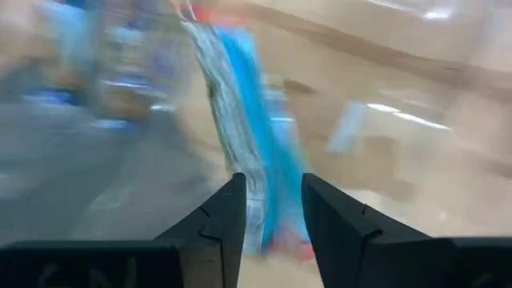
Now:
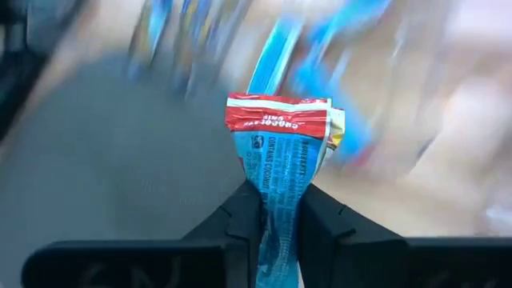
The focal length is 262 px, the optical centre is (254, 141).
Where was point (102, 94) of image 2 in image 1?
[47, 139]
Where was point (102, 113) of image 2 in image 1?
[50, 164]
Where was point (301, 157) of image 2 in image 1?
moved
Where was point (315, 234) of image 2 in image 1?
on the gripper
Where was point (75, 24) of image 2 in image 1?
out of view
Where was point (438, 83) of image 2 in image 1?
[483, 177]
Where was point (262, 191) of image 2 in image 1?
on the gripper
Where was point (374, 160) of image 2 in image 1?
hidden
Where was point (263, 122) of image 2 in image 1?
moved
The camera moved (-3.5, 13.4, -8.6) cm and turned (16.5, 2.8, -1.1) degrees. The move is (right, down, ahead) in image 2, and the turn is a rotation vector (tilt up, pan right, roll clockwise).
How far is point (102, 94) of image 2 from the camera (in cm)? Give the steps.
Same point in image 1: (47, 139)
Lens distortion: small
Corrected for the turn = (47, 139) rotated by (-16.5, -2.8, 1.1) degrees = (16, 213)
Parallax in y = 213 - 94 = 119 px
Pixels from centre = 213 - 141 = 72 px
Depth = (focal length * move down - pixels from centre * move ahead) / parallax = (262 * 13.4 - 72 * (-8.6)) / 119 = (3510.8 - (-619.2)) / 119 = 4130 / 119 = 34.7 cm
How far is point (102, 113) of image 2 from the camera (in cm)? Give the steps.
Same point in image 1: (50, 164)
Lens distortion: small
Corrected for the turn = (50, 164) rotated by (-16.5, -2.8, 1.1) degrees = (12, 242)
Parallax in y = 242 - 113 = 129 px
Pixels from centre = 242 - 141 = 101 px
Depth = (focal length * move down - pixels from centre * move ahead) / parallax = (262 * 13.4 - 101 * (-8.6)) / 129 = (3510.8 - (-868.6)) / 129 = 4379.4 / 129 = 33.9 cm
